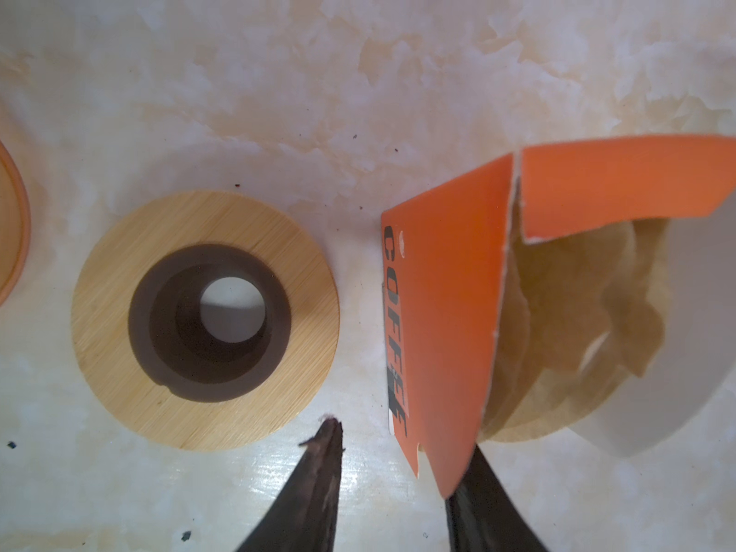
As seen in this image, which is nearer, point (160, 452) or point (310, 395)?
point (310, 395)

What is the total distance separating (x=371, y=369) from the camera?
0.540 ft

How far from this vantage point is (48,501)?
0.518 ft

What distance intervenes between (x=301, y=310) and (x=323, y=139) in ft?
0.26

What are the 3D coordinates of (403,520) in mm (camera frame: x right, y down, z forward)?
(21, 127, 176)

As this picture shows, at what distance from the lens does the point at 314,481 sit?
0.07 metres

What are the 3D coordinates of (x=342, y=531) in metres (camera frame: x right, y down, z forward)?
(-0.013, 0.128, 0.173)

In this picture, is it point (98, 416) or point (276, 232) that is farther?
point (98, 416)

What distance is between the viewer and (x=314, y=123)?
15.0 centimetres

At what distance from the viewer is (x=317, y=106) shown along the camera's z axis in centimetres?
14.9

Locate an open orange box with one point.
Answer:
(449, 306)

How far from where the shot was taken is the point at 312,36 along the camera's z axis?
0.15m

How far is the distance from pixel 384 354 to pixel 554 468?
126mm

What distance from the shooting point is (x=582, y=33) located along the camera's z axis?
0.16 meters

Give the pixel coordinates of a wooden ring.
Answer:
(205,320)

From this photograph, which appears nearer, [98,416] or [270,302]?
[270,302]

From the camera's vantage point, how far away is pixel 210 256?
12.6 centimetres

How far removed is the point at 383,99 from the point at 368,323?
106 mm

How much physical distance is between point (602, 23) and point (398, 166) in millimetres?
140
